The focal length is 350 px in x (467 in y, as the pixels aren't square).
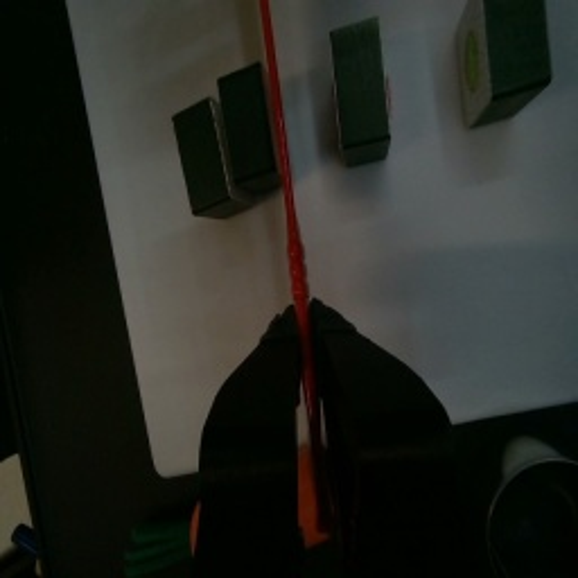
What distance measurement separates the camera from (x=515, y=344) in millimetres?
174

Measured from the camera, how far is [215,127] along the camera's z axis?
6.08 inches

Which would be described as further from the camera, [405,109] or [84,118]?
[84,118]

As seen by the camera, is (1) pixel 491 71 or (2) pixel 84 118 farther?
(2) pixel 84 118

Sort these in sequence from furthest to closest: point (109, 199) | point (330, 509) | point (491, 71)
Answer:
point (109, 199)
point (491, 71)
point (330, 509)

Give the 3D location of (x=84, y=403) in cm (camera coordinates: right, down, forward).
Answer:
(-13.8, 5.7, 23.4)

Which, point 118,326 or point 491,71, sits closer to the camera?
point 491,71

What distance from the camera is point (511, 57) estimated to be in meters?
0.13

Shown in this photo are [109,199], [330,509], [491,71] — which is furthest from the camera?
[109,199]

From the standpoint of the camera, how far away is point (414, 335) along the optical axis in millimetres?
185

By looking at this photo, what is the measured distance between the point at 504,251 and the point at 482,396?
56 millimetres

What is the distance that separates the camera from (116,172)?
0.21 meters

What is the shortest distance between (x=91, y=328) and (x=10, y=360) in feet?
0.23

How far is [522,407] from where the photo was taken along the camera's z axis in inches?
6.89

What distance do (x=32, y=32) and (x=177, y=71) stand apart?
103 millimetres

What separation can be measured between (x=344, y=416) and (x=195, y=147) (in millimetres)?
115

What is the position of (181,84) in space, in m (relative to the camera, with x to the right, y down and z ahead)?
(-0.063, -0.088, 0.202)

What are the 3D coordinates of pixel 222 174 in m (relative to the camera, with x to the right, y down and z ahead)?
(-0.030, -0.038, 0.156)

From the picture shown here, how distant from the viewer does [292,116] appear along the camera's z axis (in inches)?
7.46

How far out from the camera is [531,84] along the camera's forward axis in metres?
0.13

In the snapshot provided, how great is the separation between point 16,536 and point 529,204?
36.4 centimetres

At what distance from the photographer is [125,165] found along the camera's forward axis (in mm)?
213

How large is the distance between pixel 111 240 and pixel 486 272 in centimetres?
21.4
